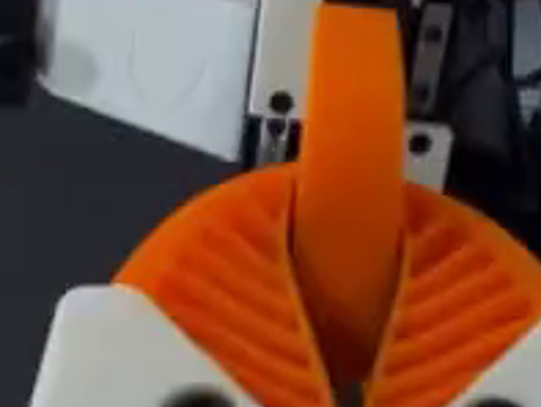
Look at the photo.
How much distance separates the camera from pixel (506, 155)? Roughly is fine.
43 centimetres
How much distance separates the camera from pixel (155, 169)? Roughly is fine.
277 centimetres
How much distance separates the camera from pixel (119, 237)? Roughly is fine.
261 centimetres
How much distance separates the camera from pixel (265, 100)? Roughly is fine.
32 centimetres
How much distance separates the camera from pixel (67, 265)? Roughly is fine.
254 centimetres
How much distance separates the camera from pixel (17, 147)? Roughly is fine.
280 centimetres
